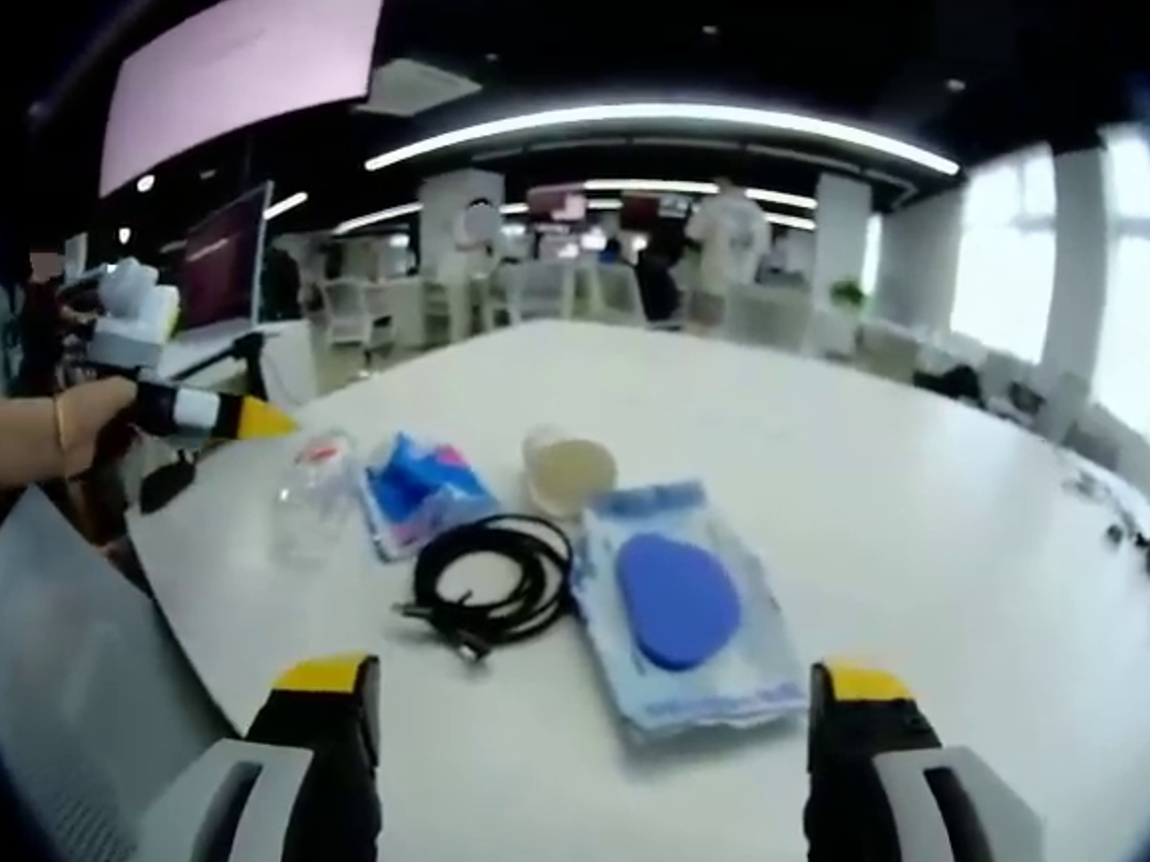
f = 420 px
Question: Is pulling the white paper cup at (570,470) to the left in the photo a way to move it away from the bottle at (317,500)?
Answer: No

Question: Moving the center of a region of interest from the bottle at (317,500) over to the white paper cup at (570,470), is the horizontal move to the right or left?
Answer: Right

